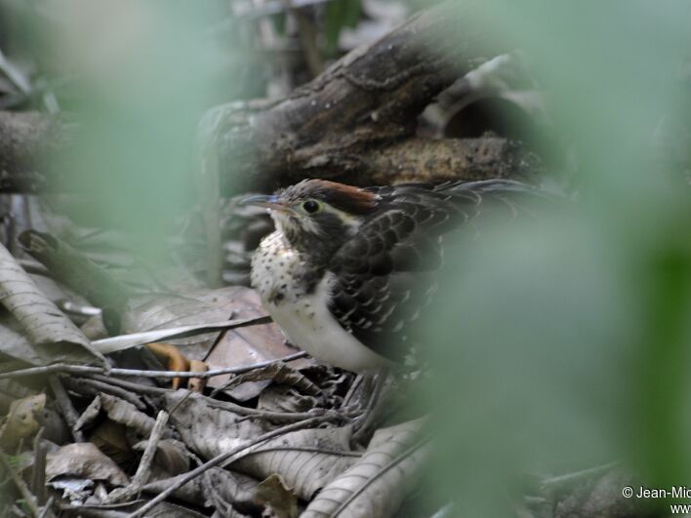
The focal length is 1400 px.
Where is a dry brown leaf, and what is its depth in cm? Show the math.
Location: (287, 455)
Edges: (166, 406), (345, 468)
Size in the image = sqrt((345 - 166)**2 + (468 - 406)**2) = 189 px
True size ~ 8.7 cm
Depth = focal length * true size / size in the image = 1400 * 8.7 / 189 = 64.4 cm
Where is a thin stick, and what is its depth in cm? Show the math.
Location: (143, 462)
Edges: (122, 500), (167, 413)
Size in the image = sqrt((167 - 122)**2 + (500 - 413)**2) = 98 px
True size ~ 4.4 cm
Depth = focal length * true size / size in the image = 1400 * 4.4 / 98 = 62.9 cm
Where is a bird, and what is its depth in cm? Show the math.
Location: (366, 260)
Edges: (266, 310), (518, 181)
Size in the image = sqrt((518 - 266)**2 + (310 - 181)**2) = 283 px
True size ~ 13.0 cm
Depth = focal length * true size / size in the image = 1400 * 13.0 / 283 = 64.3 cm
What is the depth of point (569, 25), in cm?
30.5
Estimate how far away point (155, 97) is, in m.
0.323
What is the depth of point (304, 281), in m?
0.643
